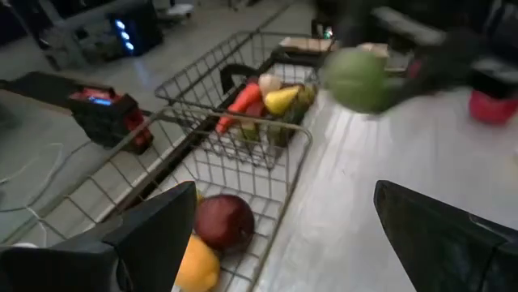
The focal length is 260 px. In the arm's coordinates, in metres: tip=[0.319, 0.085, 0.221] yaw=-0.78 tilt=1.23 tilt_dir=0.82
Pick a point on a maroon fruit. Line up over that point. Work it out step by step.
Maroon fruit: at (225, 221)
Where the gripper would land: below the picture
Offset right in the picture: about -0.065 m
Offset up in the picture: about 0.104 m
Picture right, in the arm's axes = (cos(yaw), sin(yaw)) = (cos(-0.78), sin(-0.78)) = (0.711, -0.703)
Picture up, in the arm's axes = (-sin(yaw), cos(yaw)) = (0.703, 0.711)
Move = offset right * picture right + offset up * picture up = -0.065 * (0.711, -0.703) + 0.104 * (0.703, 0.711) = (0.027, 0.120) m
New position = tip + move = (0.319, 0.085) + (0.027, 0.120) = (0.346, 0.205) m
Length of the move = sqrt(0.027^2 + 0.120^2) = 0.123 m
Lined up before moving (within 0.02 m)? 0.123 >= 0.02, so no
